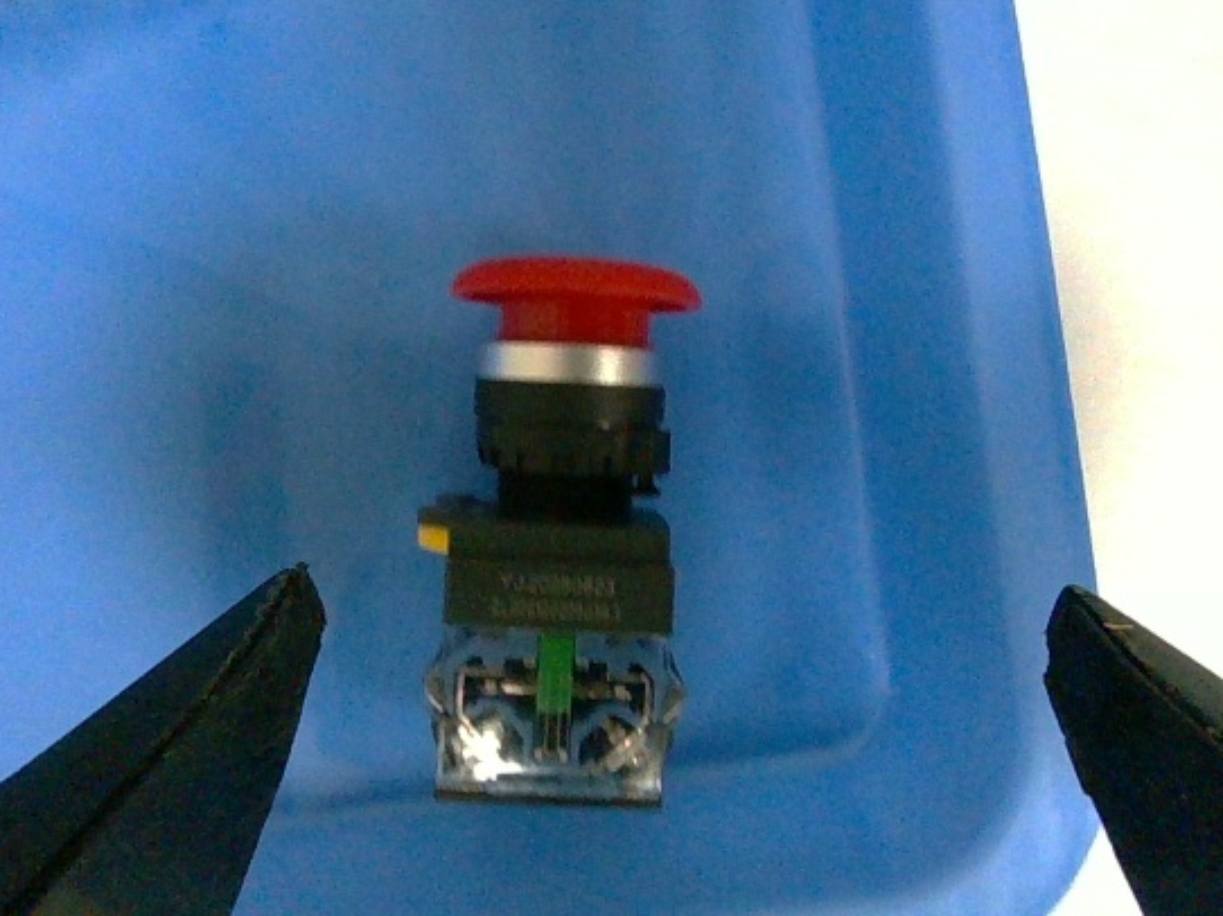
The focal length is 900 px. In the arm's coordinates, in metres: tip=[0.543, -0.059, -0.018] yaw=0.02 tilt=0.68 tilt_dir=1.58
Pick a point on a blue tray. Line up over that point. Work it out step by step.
Blue tray: pixel (186, 188)
Going straight down, the gripper lands at: (646, 569)
Error right in the image ≈ -0.082 m
Error up in the image ≈ 0.065 m
Image right, in the arm's axes = (cos(yaw), sin(yaw)) = (cos(0.02), sin(0.02)) = (1.000, 0.020)
Image up, in the arm's axes = (-sin(yaw), cos(yaw)) = (-0.020, 1.000)
Move = error right × image right + error up × image up = -0.082 × (1.000, 0.020) + 0.065 × (-0.020, 1.000) = (-0.083, 0.063) m
Goal = tip + move = (0.543, -0.059) + (-0.083, 0.063) = (0.460, 0.004) m
Distance to move = √((-0.083)² + 0.063²) = 0.104 m
Lined up already (within 0.02 m)? 0.104 ≥ 0.02, so no
